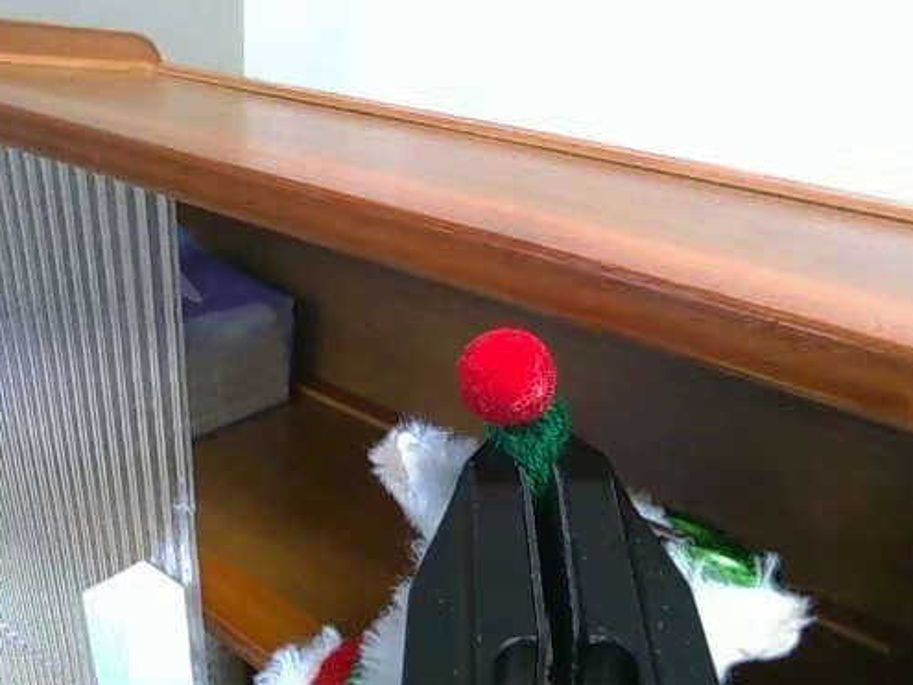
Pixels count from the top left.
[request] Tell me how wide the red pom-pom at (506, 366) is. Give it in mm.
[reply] 14 mm
